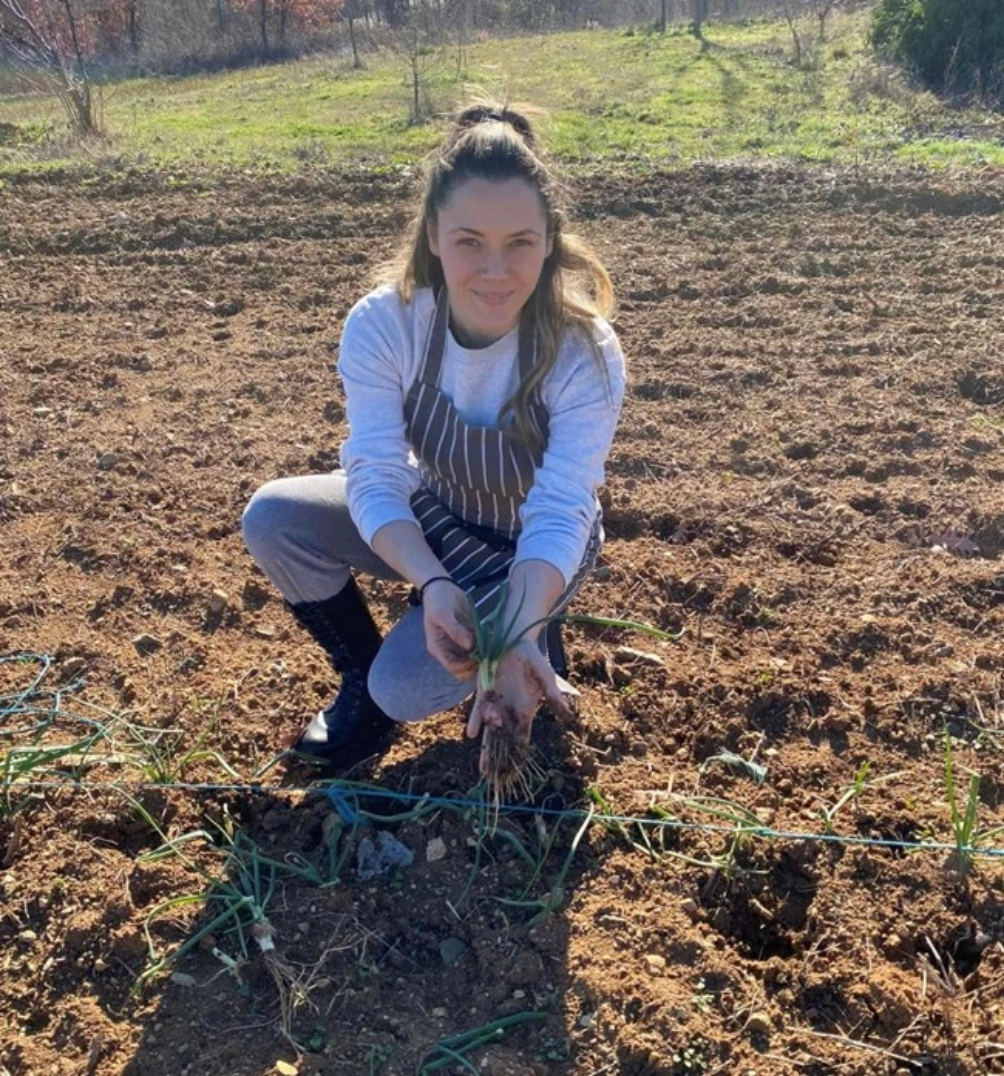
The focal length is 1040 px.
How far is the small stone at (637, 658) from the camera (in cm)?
294.7
